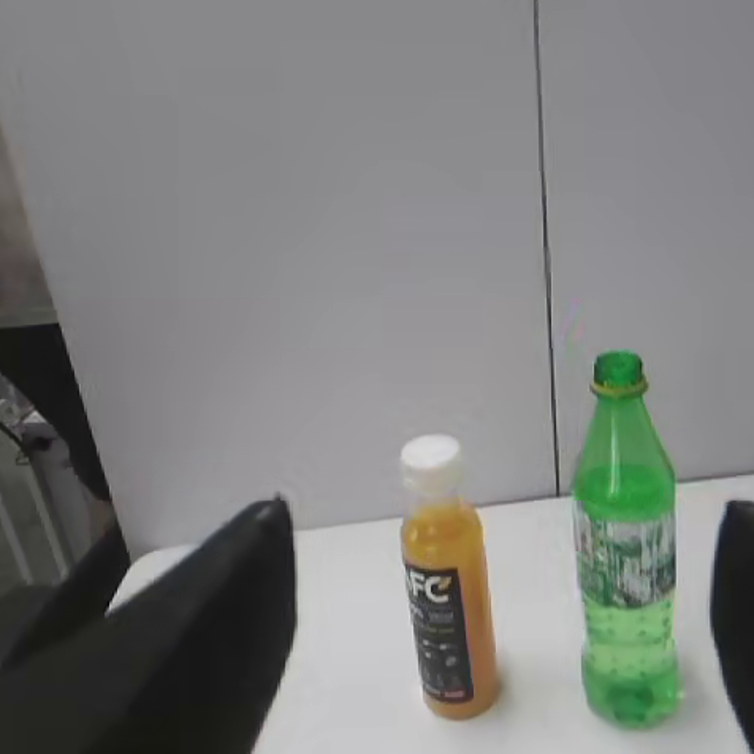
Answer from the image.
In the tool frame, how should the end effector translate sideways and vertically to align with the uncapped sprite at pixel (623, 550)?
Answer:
right: 7.4 cm / down: 19.5 cm
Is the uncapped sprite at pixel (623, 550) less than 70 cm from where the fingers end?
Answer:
yes
